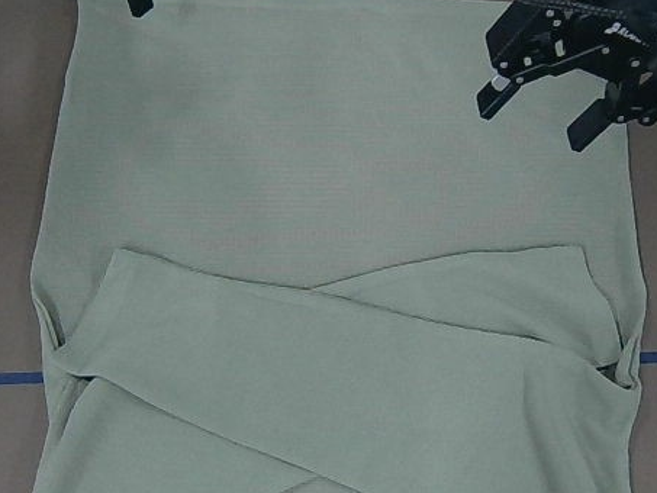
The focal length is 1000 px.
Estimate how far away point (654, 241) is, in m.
0.89
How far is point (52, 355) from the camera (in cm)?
81.2
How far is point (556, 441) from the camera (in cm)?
80.0
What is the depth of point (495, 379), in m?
0.83
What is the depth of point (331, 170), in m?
0.91
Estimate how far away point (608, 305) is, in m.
0.86
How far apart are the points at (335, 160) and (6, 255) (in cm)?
29.8
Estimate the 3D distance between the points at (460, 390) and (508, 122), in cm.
26.6
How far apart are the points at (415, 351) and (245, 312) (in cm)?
14.6
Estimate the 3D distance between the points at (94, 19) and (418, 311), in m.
0.42
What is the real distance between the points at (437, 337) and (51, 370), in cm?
31.6
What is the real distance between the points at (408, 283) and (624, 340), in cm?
18.9
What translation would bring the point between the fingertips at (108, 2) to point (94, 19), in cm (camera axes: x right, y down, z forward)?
-3.0, 0.2, 6.1
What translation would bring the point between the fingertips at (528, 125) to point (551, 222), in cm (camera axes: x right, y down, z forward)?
4.7, 6.6, 18.9
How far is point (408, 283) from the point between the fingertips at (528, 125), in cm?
20.9
